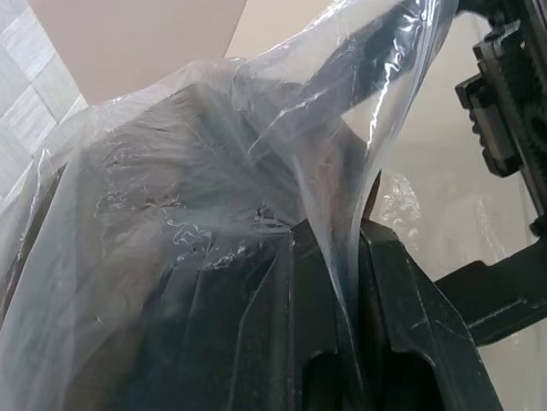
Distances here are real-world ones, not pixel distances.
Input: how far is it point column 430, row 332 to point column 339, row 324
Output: ~0.5 inches
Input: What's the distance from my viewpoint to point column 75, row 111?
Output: ~11.6 inches
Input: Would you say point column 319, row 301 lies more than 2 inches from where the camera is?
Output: Yes
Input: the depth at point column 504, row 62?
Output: ~4.1 inches
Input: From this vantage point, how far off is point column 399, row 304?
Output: ~2.5 inches
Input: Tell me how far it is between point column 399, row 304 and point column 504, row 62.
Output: ~3.0 inches
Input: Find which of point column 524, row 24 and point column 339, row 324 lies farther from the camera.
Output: Point column 524, row 24
